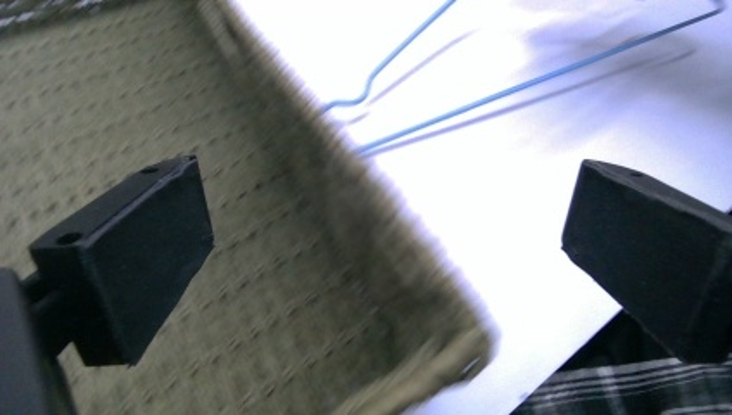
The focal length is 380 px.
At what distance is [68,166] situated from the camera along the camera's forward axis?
23.5 centimetres

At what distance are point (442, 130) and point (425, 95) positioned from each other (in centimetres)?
3.6

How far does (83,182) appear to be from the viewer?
0.230 m

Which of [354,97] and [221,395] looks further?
[354,97]

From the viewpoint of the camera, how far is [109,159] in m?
0.240

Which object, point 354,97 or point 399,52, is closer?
point 354,97

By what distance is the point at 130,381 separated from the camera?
180 millimetres

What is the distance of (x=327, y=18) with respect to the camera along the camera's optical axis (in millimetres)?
330

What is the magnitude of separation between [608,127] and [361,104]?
19.4cm

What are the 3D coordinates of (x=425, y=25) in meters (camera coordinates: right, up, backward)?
(0.055, 0.164, -0.336)

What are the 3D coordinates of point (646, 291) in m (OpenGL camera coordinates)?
(0.054, -0.016, -0.071)

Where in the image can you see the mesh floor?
(259, 286)

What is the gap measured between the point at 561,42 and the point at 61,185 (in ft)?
1.335

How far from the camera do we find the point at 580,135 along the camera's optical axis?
28.4 centimetres

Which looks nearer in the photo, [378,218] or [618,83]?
[378,218]

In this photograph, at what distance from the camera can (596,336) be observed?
0.214m

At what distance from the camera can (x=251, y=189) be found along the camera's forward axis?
0.236 meters

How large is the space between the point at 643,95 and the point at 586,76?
48mm
